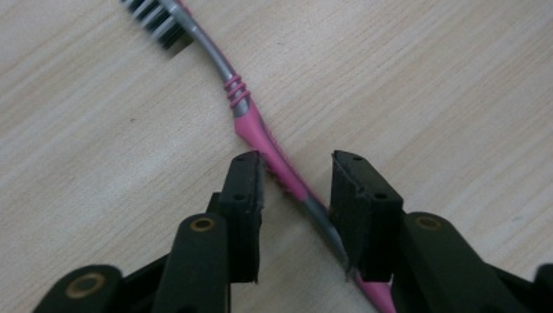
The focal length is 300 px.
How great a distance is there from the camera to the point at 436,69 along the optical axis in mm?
122

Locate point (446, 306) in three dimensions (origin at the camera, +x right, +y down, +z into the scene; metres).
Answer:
(0.028, 0.025, 0.049)

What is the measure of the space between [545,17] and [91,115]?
0.622ft

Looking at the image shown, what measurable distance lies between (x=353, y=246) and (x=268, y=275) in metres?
0.045

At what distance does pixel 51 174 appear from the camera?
0.360 feet

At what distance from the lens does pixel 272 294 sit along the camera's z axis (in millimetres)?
110

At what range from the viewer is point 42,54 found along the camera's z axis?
114mm

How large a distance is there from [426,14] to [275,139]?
0.083m

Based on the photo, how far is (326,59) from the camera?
0.120 meters

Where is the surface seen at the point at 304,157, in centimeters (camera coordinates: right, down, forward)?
(1.1, 0.0, 11.6)

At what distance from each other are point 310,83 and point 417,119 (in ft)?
0.147

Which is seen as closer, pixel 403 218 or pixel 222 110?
pixel 403 218

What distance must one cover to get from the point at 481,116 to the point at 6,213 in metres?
0.186

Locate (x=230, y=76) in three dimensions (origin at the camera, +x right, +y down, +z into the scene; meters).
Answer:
(-0.017, -0.031, 0.114)

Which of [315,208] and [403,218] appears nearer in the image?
[403,218]

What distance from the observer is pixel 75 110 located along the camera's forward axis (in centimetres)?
11.3

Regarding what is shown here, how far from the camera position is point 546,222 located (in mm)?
118

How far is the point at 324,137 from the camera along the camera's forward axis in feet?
0.384

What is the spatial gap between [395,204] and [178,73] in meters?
0.092

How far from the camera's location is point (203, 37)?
4.46 inches
